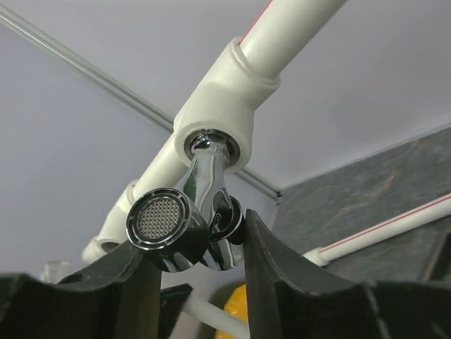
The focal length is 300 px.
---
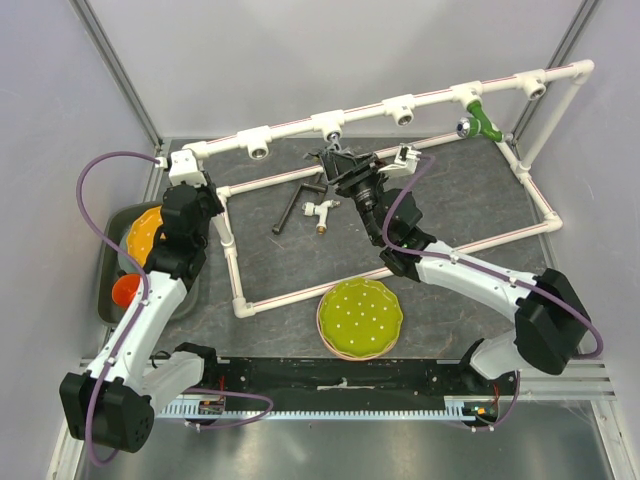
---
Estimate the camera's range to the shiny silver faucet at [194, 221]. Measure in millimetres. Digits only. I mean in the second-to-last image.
95
